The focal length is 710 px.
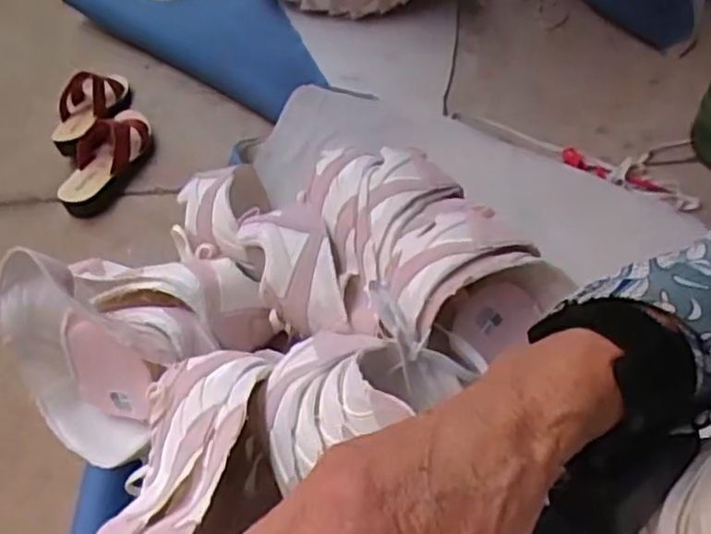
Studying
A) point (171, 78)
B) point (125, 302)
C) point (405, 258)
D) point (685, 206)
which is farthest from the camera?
point (171, 78)

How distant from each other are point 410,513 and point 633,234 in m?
0.921

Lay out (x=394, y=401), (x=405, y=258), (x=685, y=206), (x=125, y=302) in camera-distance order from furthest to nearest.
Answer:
1. (x=685, y=206)
2. (x=125, y=302)
3. (x=405, y=258)
4. (x=394, y=401)

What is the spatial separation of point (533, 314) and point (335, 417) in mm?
233

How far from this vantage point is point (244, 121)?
1.306 metres

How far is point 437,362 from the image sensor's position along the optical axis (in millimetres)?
540

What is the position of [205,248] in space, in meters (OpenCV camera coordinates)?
(-0.152, -0.019, 0.721)

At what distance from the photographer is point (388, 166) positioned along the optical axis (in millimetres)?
706

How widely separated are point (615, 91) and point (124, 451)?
1.110m

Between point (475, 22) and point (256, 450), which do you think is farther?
point (475, 22)

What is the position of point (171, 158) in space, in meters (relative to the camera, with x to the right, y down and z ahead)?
(-0.314, -0.185, 1.211)

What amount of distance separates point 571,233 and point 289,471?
2.402 feet

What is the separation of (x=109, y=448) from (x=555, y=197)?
0.739m

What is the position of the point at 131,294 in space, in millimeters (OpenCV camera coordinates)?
(-208, 25, 662)

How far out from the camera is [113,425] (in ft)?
2.192

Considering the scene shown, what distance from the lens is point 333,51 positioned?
1435 millimetres

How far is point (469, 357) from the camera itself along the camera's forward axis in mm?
597

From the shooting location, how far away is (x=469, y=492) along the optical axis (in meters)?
0.240

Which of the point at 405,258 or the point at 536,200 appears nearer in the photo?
the point at 405,258

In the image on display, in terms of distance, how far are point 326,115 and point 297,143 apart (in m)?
0.096

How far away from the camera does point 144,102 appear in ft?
4.354

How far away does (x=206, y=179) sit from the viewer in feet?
2.472

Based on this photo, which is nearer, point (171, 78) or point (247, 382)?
point (247, 382)
